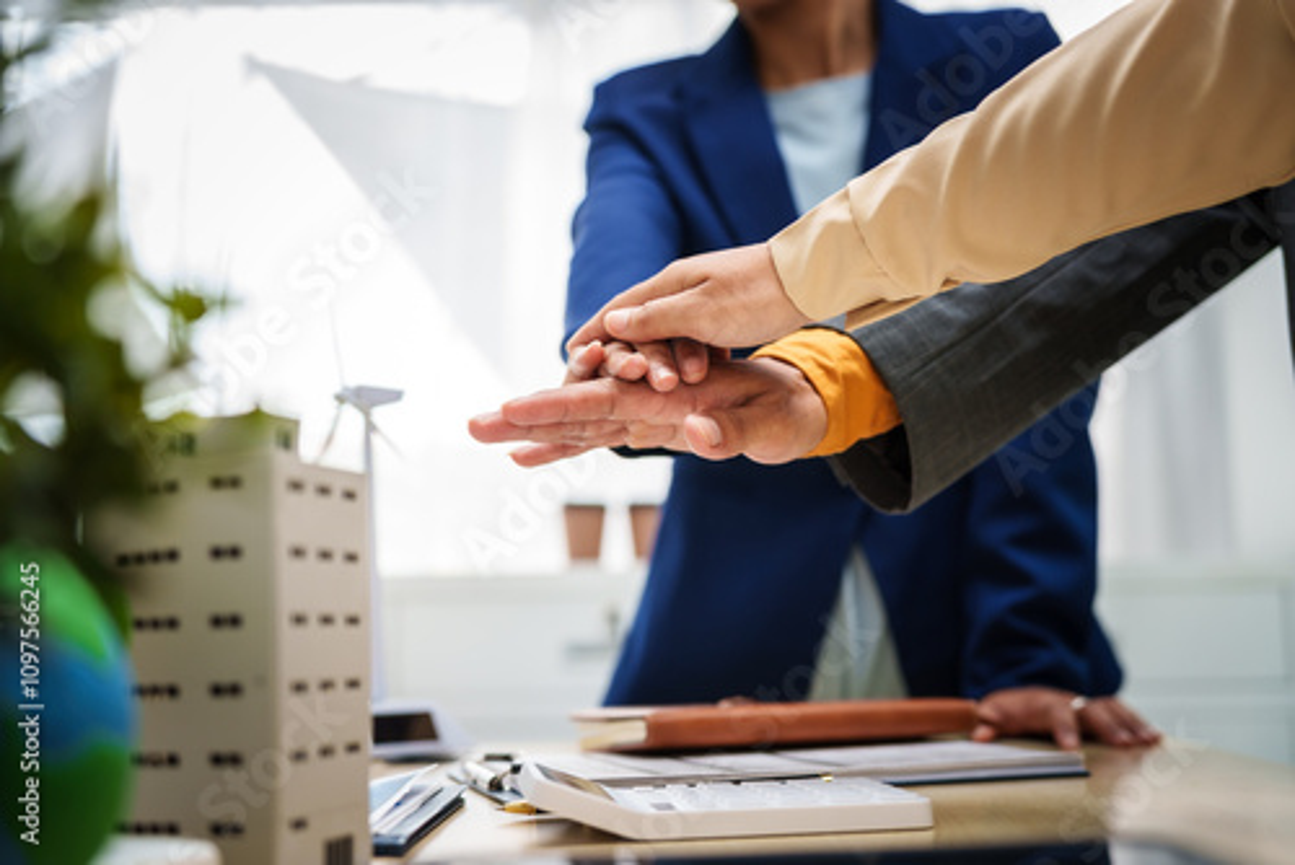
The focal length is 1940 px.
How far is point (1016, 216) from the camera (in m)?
0.98
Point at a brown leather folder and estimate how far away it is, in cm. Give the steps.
Position in the image: (765, 723)
Endpoints: (584, 729), (972, 713)
Span in pixels = √((972 − 584)² + (729 − 713)²) = 388 px
Physical span ≈ 22.4 cm
Distance from the camera = focal length × physical span / span in pixels = 1940 × 22.4 / 388 = 112.0 cm
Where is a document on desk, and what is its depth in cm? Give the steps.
Position in the image: (824, 762)
Endpoints: (529, 757), (1078, 762)
Span in pixels = √((1078 − 529)² + (762 − 757)²) = 549 px
Physical span ≈ 28.9 cm
Distance from the camera = focal length × physical span / span in pixels = 1940 × 28.9 / 549 = 102.1 cm
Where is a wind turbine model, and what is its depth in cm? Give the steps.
Position in the image: (366, 410)
Endpoints: (363, 384), (379, 700)
Span in pixels = √((379 − 363)² + (700 − 384)²) = 316 px
Physical span ≈ 19.5 cm
Distance from the camera = focal length × physical span / span in pixels = 1940 × 19.5 / 316 = 119.7 cm
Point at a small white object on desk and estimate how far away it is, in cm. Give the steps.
Position in the image: (726, 804)
Endpoints: (519, 788), (928, 809)
Span in pixels = √((928 − 519)² + (809 − 788)²) = 410 px
Physical span ≈ 18.4 cm
Distance from the camera = focal length × physical span / span in pixels = 1940 × 18.4 / 410 = 87.1 cm
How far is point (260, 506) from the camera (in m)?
0.76
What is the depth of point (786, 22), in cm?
139.7
